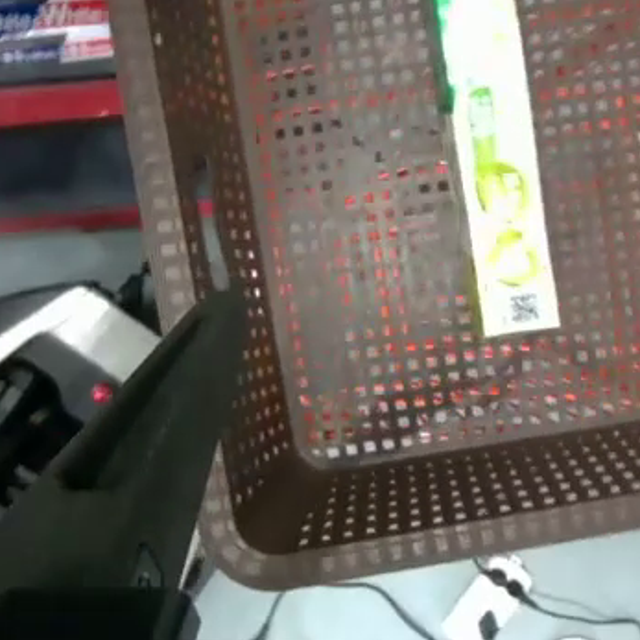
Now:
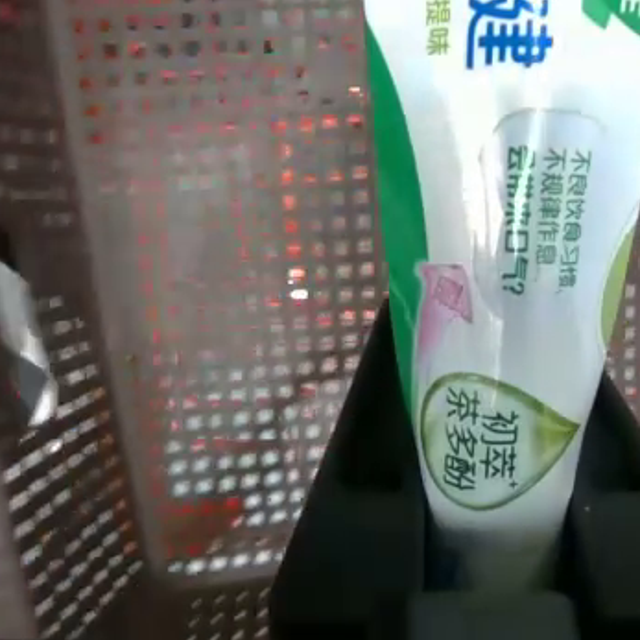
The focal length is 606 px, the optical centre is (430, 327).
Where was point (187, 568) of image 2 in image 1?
[327, 454]
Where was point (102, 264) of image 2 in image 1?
[258, 196]
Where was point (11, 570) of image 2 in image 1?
hidden
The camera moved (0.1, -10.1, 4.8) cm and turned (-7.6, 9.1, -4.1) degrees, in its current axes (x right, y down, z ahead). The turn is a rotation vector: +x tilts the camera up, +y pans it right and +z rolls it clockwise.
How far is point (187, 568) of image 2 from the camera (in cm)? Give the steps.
Match in image 1: (327, 454)
Lens distortion: small
With the camera's turn undone = (327, 454) rotated by (7.6, -9.1, 4.1) degrees = (221, 364)
Parallax in y = 364 - 568 = -204 px
Pixels from centre = 364 - 327 = 37 px
Depth = (focal length · move down - pixels from centre · move ahead) / parallax = (606 · (-10.1) - 37 · 4.8) / (-204) = (-6120.6 - 177.6) / (-204) = -6298.2 / (-204) = 30.9 cm
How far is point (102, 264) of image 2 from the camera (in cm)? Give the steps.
Match in image 1: (258, 196)
Lens distortion: small
With the camera's turn undone = (258, 196) rotated by (7.6, -9.1, 4.1) degrees = (152, 81)
Parallax in y = 81 - 264 = -183 px
Pixels from centre = 81 - 327 = -246 px
Depth = (focal length · move down - pixels from centre · move ahead) / parallax = (606 · (-10.1) - (-246) · 4.8) / (-183) = (-6120.6 - (-1180.8)) / (-183) = -4939.8 / (-183) = 27.0 cm
